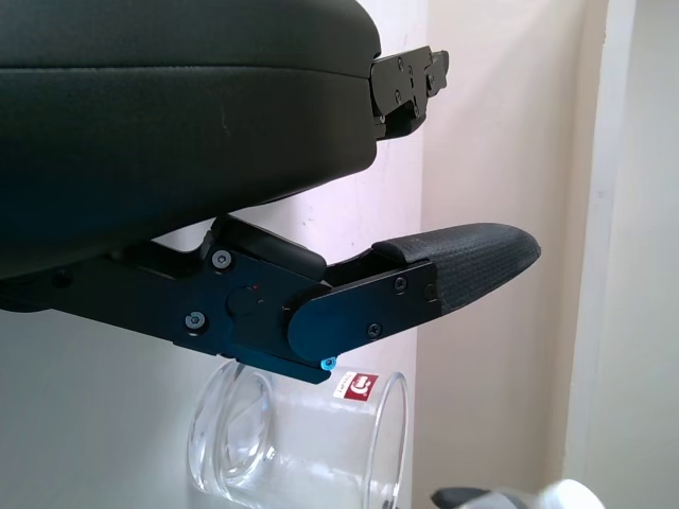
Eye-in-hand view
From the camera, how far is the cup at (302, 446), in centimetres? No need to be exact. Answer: 14
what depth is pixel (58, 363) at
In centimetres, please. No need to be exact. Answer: 9
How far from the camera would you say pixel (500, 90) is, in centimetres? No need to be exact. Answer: 32
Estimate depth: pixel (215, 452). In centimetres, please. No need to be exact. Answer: 13
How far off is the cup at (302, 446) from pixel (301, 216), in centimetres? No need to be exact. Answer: 9
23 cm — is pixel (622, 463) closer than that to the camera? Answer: no
